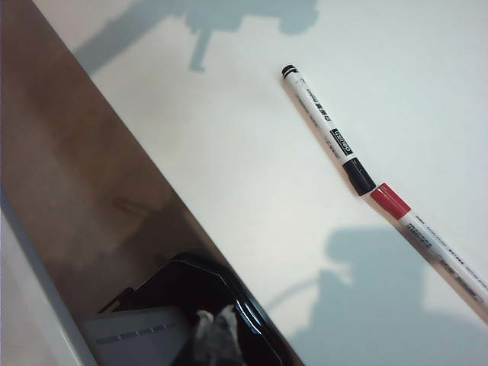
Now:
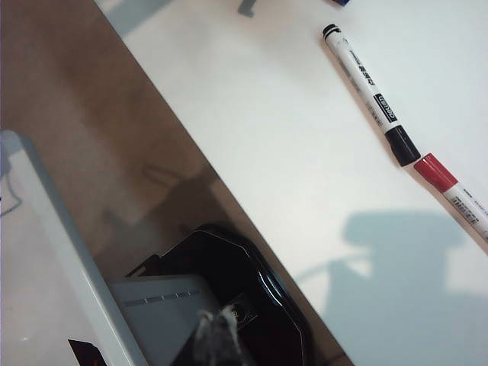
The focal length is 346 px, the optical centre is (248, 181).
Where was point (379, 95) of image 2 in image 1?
[335, 130]
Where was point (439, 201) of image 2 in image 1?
[395, 227]
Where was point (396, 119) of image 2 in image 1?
[351, 152]
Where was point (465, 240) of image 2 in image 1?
[421, 263]
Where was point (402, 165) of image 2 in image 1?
[359, 194]
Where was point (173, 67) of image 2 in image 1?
[141, 105]
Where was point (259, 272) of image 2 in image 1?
[237, 301]
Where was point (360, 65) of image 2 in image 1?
[316, 103]
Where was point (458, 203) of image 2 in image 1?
[412, 229]
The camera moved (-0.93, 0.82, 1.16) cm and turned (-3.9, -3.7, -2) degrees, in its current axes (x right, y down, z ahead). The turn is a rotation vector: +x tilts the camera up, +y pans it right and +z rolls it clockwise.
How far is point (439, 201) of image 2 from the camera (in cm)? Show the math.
Same point in image 1: (395, 227)
Lens distortion: small
Corrected for the turn = (395, 227) rotated by (3.9, 3.7, 2) degrees = (420, 210)
Shift in x = 420 - 439 = -19 px
Pixels from centre = 420 - 248 = 172 px
Depth = (focal length · move right - pixels from centre · move ahead) / shift = (346 · (-0.93) - 172 · 1.16) / (-19) = (-321.78 - 199.52) / (-19) = -521.3 / (-19) = 27.4 cm
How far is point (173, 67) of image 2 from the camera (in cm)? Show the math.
Same point in image 1: (141, 105)
Lens distortion: small
Corrected for the turn = (141, 105) rotated by (3.9, 3.7, 2) degrees = (166, 78)
Shift in y = 78 - 67 = 11 px
Pixels from centre = 78 - 181 = -103 px
Depth = (focal length · move down - pixels from centre · move ahead) / shift = (346 · 0.82 - (-103) · 1.16) / 11 = (283.72 - (-119.48)) / 11 = 403.2 / 11 = 36.7 cm
